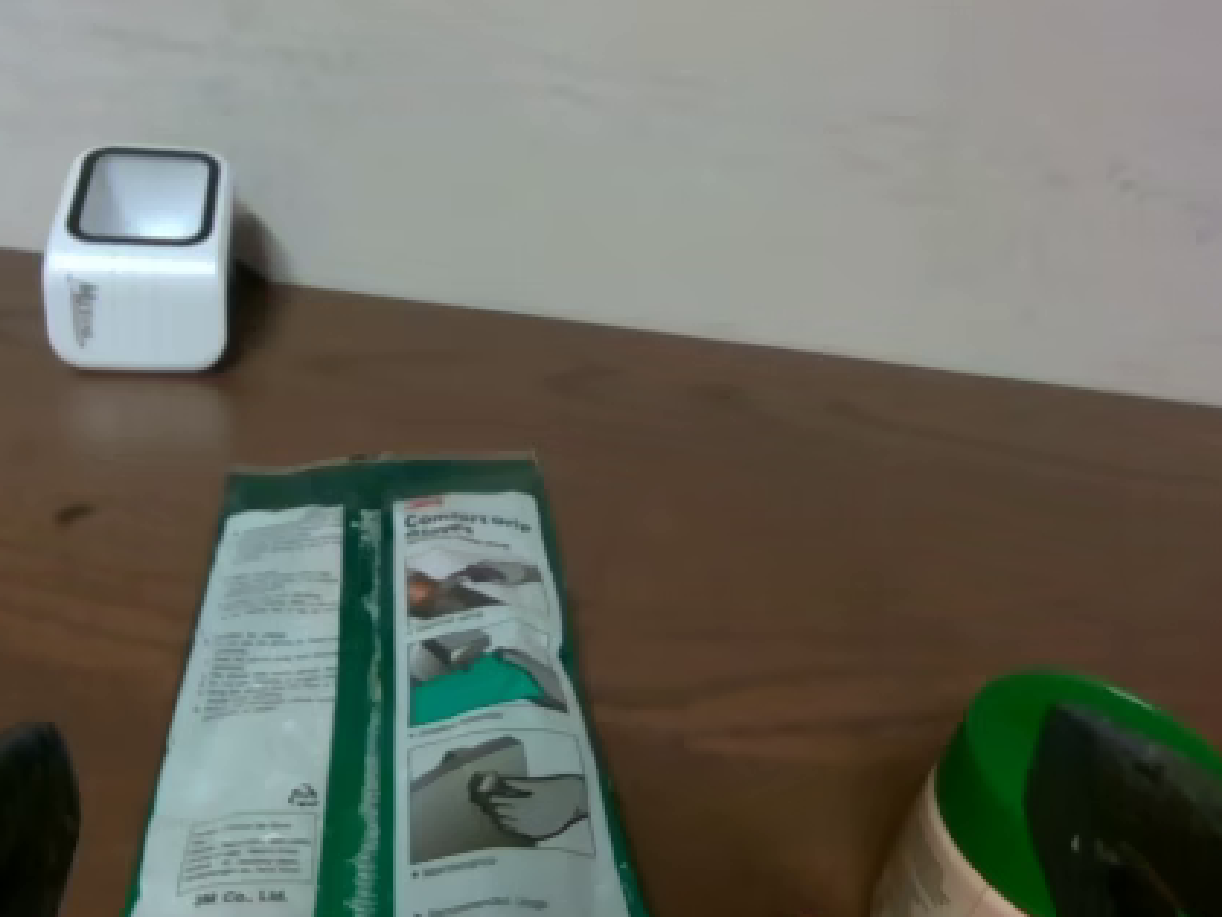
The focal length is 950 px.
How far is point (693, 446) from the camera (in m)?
0.50
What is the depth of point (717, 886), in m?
0.28
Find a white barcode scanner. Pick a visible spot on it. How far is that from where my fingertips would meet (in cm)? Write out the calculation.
Where the fingertips would meet: pixel (533, 796), depth ~ 9.5 cm
White barcode scanner: pixel (132, 266), depth ~ 47.2 cm
Forward = object depth - fingertip depth = 47.2 - 9.5 = 37.7 cm
Right of the fingertips ~ -20.2 cm
Down from the fingertips ~ -12.7 cm
Distance = sqrt(forward**2 + right**2 + down**2) = sqrt(37.7**2 + (-20.2)**2 + (-12.7)**2) = 44.6 cm
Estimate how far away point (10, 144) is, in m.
0.59
